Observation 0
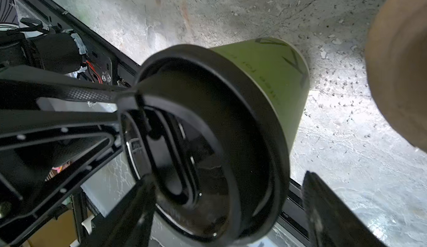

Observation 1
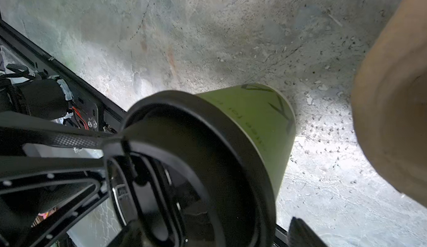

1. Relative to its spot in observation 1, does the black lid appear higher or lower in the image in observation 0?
higher
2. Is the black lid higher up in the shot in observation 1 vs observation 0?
no
